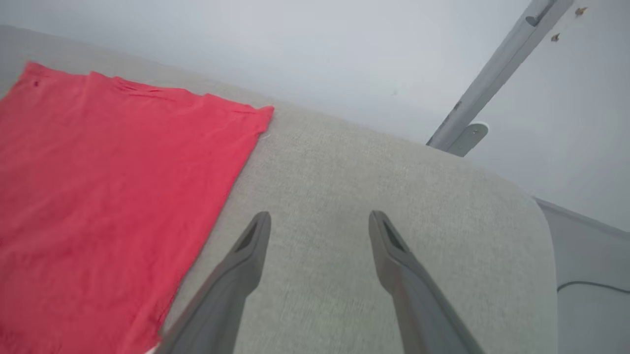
<question>Is the camera closer to the point at x=49, y=290 than to the point at x=548, y=188?
[A] Yes
[B] No</question>
<answer>[A]</answer>
<question>Estimate the depth separation of the point at x=221, y=129 relative to the point at x=272, y=289. Roughly is fine.</question>
<answer>3in</answer>
<question>For this image, determine the depth of the point at x=326, y=209.
[A] 7in
[B] 11in
[C] 17in</question>
<answer>[B]</answer>
